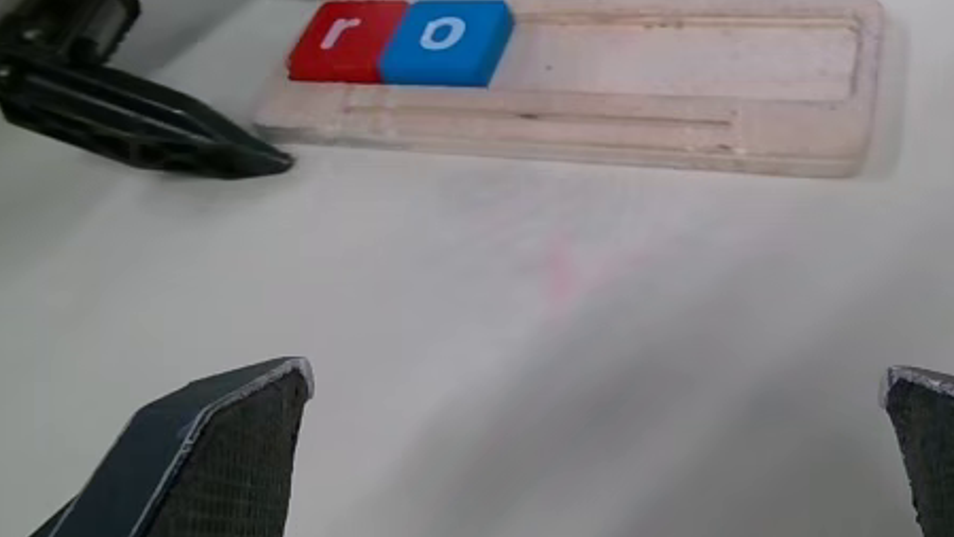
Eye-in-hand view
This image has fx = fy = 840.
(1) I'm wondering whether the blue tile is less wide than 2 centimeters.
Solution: No.
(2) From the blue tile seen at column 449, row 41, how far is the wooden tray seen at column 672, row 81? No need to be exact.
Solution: I get 6 centimeters.
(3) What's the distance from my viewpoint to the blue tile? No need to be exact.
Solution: About 23 centimeters from the camera.
